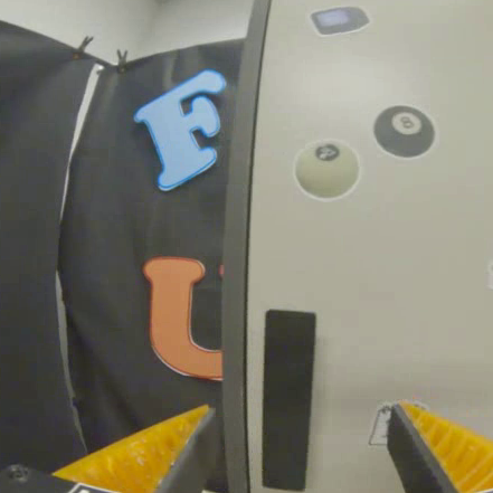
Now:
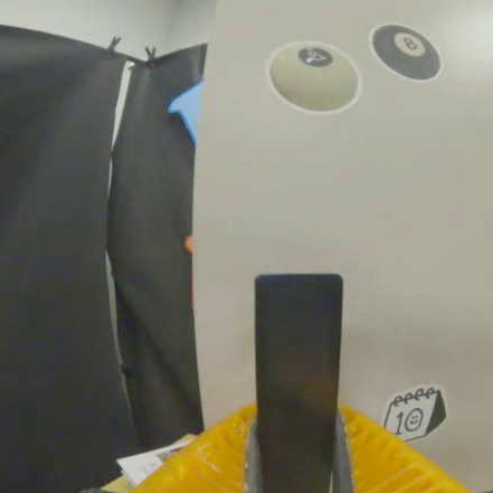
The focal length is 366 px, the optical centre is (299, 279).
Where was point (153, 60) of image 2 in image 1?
[124, 65]
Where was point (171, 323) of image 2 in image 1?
[126, 355]
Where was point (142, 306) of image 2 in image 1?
[95, 335]
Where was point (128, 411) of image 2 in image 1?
[81, 447]
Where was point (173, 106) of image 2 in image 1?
[139, 115]
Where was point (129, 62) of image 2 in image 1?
[97, 65]
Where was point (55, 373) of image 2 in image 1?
[2, 405]
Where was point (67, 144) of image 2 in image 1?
[24, 150]
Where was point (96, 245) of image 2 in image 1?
[47, 264]
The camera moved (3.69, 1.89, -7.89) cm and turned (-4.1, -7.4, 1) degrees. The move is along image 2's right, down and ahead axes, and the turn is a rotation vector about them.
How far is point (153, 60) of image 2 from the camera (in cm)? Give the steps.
In image 1: (124, 65)
Lens distortion: too large to triangulate
Depth ≈ 99.4 cm
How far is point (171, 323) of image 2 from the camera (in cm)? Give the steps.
In image 1: (126, 355)
Lens distortion: too large to triangulate
Depth ≈ 91.1 cm
